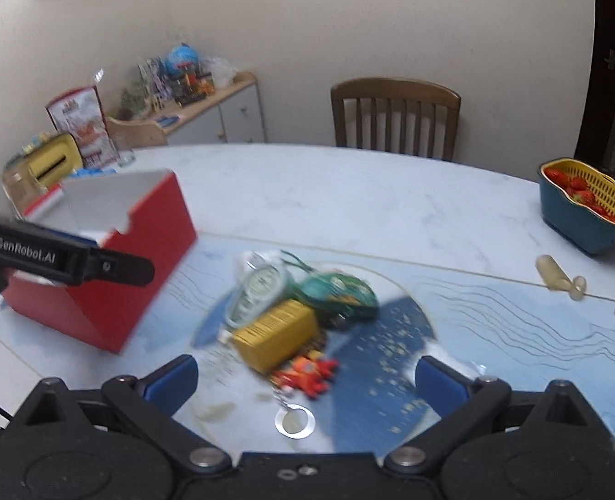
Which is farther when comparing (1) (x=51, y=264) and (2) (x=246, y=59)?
(2) (x=246, y=59)

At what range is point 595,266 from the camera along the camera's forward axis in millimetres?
353

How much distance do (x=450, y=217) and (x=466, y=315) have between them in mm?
180

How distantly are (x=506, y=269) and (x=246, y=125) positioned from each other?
1.100m

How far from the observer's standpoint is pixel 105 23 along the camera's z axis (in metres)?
0.821

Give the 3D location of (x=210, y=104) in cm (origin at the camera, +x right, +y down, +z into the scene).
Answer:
(-30.8, -47.0, 99.4)

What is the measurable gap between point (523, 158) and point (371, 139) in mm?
608

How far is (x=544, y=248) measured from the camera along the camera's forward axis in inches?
15.33

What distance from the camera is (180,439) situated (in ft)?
0.190

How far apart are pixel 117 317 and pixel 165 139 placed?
2.104 ft

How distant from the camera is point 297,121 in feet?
4.340

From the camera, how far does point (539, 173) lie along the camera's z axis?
0.404 metres

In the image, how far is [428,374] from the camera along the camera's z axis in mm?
112

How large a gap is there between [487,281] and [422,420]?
7.50 inches

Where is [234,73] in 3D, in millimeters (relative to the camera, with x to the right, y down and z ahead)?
(-283, -692, 1179)

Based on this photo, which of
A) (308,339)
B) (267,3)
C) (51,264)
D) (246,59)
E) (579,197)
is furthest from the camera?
(246,59)

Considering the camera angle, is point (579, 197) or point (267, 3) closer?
point (579, 197)

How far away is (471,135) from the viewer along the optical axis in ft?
3.697

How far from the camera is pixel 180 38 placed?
3.867ft

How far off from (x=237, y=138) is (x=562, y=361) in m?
1.174

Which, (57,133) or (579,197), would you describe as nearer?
(579,197)

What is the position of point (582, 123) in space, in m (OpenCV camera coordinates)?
(1.185, -0.584, 1.044)

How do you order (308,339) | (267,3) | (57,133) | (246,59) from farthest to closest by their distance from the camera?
(246,59) → (267,3) → (57,133) → (308,339)
